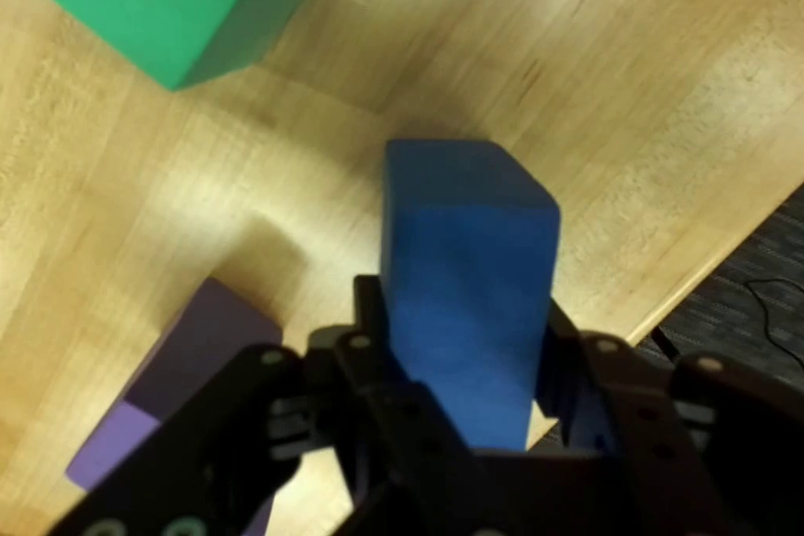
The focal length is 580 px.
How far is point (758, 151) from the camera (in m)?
0.188
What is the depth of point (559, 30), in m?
0.180
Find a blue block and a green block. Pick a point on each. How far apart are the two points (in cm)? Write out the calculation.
Blue block: pixel (472, 218), depth ≈ 12.7 cm
Green block: pixel (192, 22), depth ≈ 11.4 cm
Difference in the image plane ≈ 7.0 cm
Depth difference = 12.7 - 11.4 = 1.3 cm
Distance = sqrt(difference in the image plane^2 + depth difference^2) = sqrt(7.0^2 + 1.3^2) = 7.1 cm
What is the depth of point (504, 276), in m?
0.131
